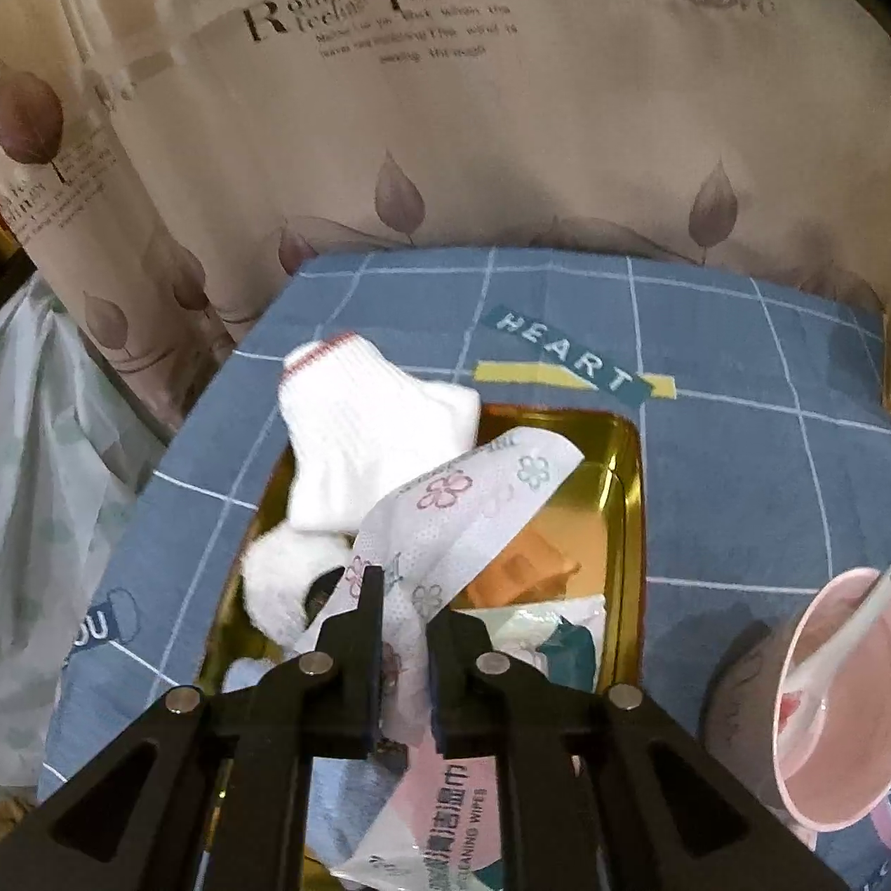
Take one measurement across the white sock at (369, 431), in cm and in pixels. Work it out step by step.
True size ≈ 8.5 cm
Edge pixels: (289, 437), (477, 423)
Apparent size = √((477 - 289)² + (437 - 423)²) = 189 px
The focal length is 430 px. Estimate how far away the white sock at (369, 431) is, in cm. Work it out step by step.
Depth = focal length × true size / apparent size = 430 × 8.5 / 189 = 19.3 cm
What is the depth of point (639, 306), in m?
0.280
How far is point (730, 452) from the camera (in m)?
0.200
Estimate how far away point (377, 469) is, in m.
0.187
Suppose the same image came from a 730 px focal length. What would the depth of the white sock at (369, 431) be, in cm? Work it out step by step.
Depth = focal length × true size / apparent size = 730 × 8.5 / 189 = 32.8 cm
